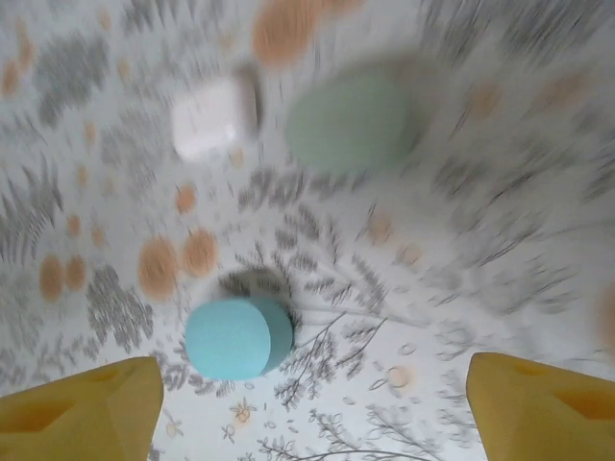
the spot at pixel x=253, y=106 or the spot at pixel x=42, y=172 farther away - The spot at pixel x=42, y=172.
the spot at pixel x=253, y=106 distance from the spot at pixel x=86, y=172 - 7in.
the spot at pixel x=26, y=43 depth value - 15in.
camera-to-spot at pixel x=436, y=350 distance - 6in.
